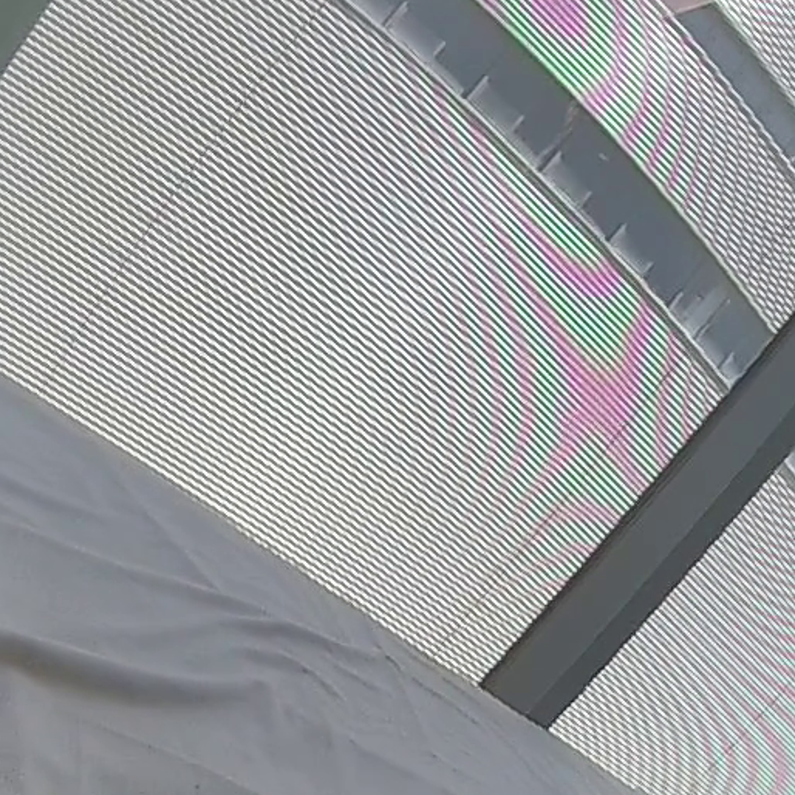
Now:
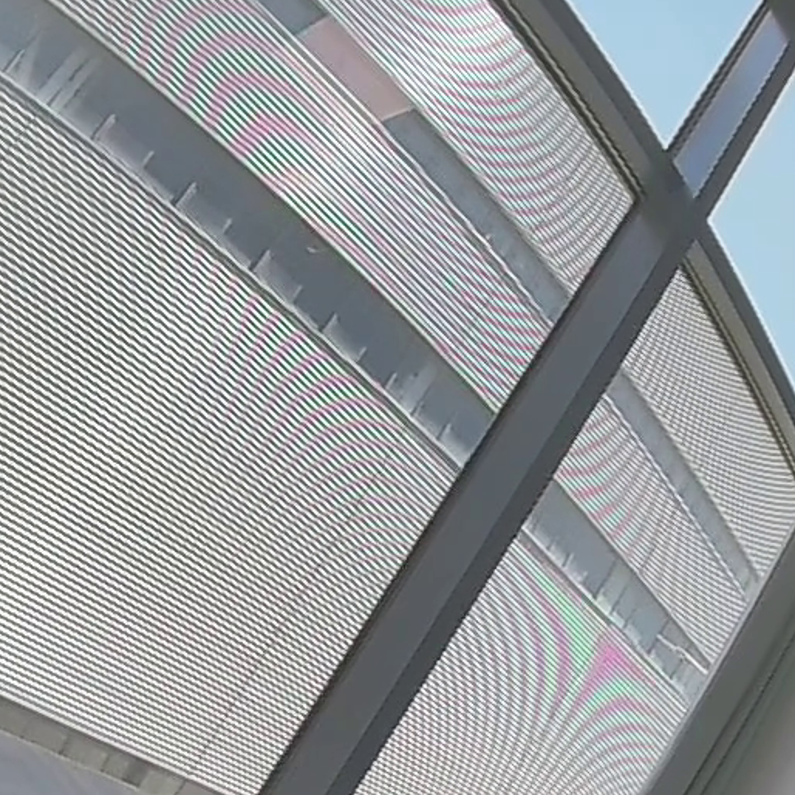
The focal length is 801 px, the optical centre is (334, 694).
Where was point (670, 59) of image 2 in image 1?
out of view
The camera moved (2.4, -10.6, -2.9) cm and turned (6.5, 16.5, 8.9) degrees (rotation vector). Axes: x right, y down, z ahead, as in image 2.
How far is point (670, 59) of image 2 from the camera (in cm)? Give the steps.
In image 1: out of view, so can't triangulate
Depth by eye ~ 149.3 cm
